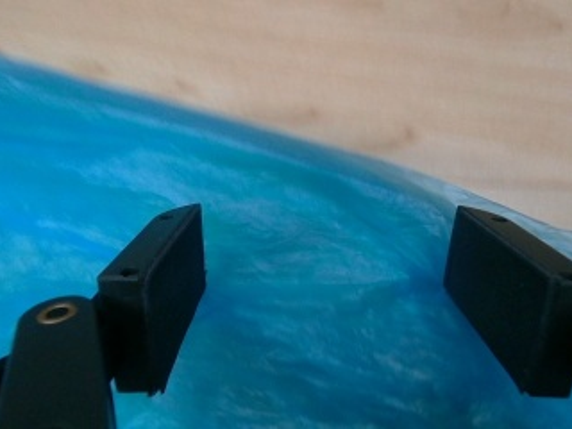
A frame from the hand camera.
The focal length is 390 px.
depth from camera for the spot at (519, 56) Seen from the camera, the spot at (519, 56) lies at a depth of 14.3 cm.
From this vantage point, how far off is the spot at (109, 311)? The spot at (109, 311) is at a depth of 6.9 cm.
I'd like the distance from the camera to the spot at (538, 120). The depth at the spot at (538, 120) is 13.1 cm.
Compared with the spot at (553, 161), is the spot at (311, 22) farther from the camera? Return a boolean. True
Measure the spot at (109, 311) to the spot at (117, 210), straight line. The 3D distance between the spot at (109, 311) and the spot at (117, 210) comes to 6.6 cm.
Depth estimate for the spot at (117, 210), please. By my estimate, the spot at (117, 210) is 12.7 cm from the camera.
Estimate, in the real 3D scene, the distance from the spot at (519, 56) to the spot at (553, 161). The real-world distance between the spot at (519, 56) and the spot at (553, 161) is approximately 4.5 cm.
